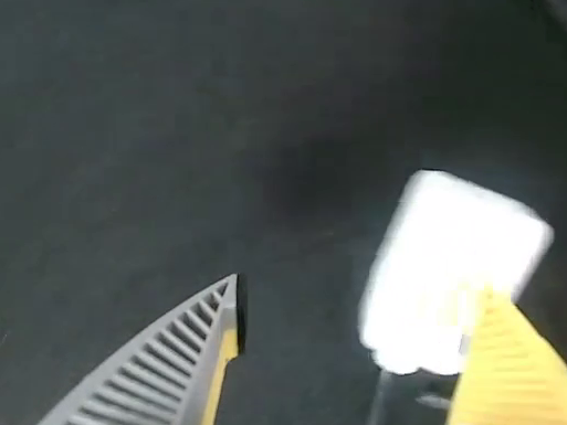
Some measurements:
The extra depth of the surface at 52,403 over the surface at 255,0 is 28 millimeters.
The range from the camera to the socket located at 448,264 is 136 millimeters.
Looking through the camera, the surface at 199,332 is about 106 millimeters away.
From the lens, the surface at 190,109 is about 147 millimeters away.
The estimated distance from the socket located at 448,264 to the surface at 264,119 is 65 millimeters.
The 3D distance between the surface at 255,0 and the surface at 190,109 comes to 35 millimeters.
The surface at 264,119 appears at a camera distance of 145 millimeters.
The surface at 52,403 lies at a distance from the surface at 464,220 of about 144 millimeters.
